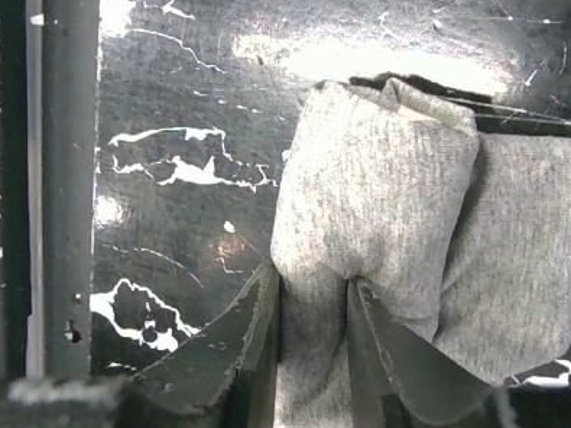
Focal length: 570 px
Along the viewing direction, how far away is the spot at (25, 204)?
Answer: Around 23.1 cm.
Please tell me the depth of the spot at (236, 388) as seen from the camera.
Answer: I'd estimate 8.1 cm.
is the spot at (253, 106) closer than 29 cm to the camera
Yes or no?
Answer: yes
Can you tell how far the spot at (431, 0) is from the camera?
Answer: Close to 14.0 cm.
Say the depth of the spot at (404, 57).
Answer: The depth is 14.6 cm.
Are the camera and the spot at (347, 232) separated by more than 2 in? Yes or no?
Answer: yes
